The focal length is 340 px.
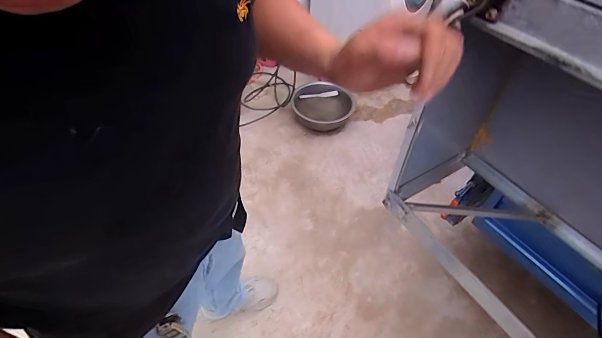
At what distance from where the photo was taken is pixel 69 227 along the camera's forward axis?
37.5 centimetres

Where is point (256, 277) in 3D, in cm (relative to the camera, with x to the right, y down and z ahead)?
(-16.6, 40.5, 128.4)

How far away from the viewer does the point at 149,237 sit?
0.41 meters

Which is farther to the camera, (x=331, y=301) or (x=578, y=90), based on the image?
(x=331, y=301)

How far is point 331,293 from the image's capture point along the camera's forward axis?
1278mm

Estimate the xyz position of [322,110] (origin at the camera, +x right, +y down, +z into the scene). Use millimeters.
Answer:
(113, -310, 1834)

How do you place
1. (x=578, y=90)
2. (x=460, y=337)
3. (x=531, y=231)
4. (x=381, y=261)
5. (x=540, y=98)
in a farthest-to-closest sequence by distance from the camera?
(x=381, y=261) → (x=460, y=337) → (x=531, y=231) → (x=540, y=98) → (x=578, y=90)

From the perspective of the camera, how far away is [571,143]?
0.62m

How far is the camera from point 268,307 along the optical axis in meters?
1.24

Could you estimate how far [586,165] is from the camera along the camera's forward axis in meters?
0.62

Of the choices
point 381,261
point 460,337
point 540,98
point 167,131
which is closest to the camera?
point 167,131

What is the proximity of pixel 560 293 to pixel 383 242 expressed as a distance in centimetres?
60.8

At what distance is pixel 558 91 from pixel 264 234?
3.563ft

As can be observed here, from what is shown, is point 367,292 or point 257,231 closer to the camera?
point 367,292

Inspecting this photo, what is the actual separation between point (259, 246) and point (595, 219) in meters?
1.04

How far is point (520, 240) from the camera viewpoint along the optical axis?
1.02m

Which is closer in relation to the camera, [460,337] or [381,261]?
[460,337]

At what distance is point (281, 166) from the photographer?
1.66m

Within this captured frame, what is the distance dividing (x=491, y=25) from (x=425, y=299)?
1.09 meters

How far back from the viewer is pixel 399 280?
1.33 m

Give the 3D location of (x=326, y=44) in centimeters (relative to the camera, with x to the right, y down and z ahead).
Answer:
(2.9, -14.2, 39.2)

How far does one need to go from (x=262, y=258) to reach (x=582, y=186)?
1.02 meters

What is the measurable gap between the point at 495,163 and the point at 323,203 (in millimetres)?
823
